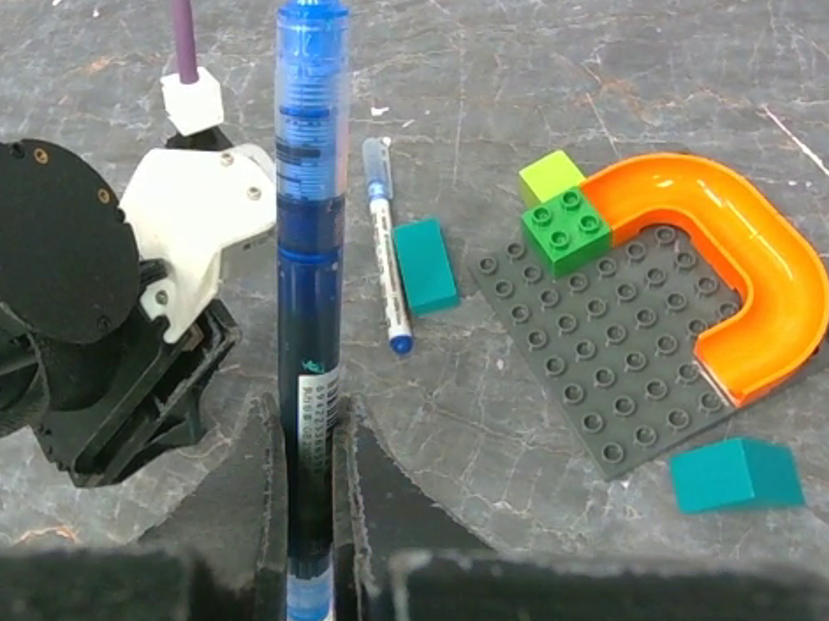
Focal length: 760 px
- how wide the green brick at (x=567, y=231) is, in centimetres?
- 3.2 centimetres or so.
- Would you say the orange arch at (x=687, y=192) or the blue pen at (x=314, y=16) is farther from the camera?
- I think the orange arch.
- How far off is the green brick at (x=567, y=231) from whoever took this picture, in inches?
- Approximately 14.3 inches.
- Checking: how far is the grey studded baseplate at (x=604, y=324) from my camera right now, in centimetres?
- About 35.9 centimetres from the camera.
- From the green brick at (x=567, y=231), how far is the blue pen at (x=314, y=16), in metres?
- 0.297 metres or so.
